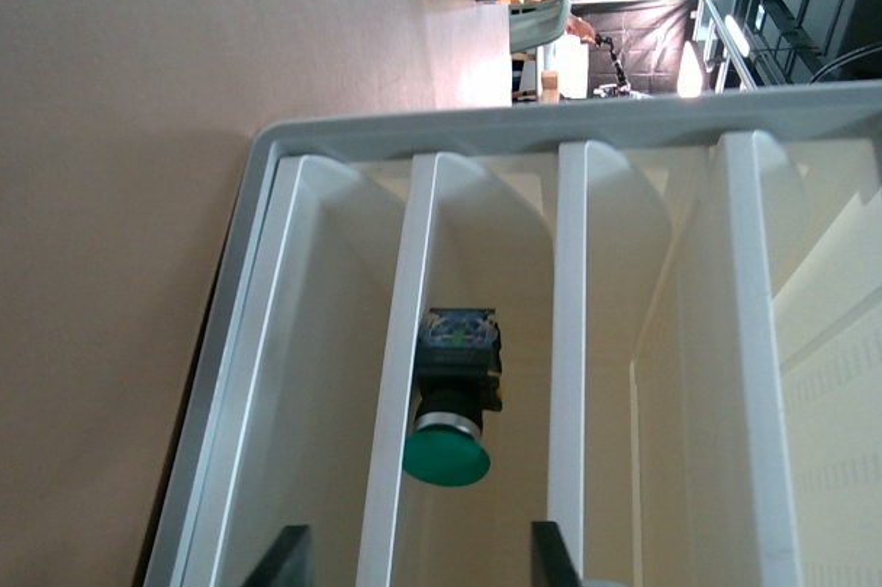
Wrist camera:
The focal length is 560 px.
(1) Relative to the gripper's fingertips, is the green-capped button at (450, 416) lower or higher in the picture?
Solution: higher
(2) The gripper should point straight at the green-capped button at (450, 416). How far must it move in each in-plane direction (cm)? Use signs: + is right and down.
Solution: [0.7, -2.6]
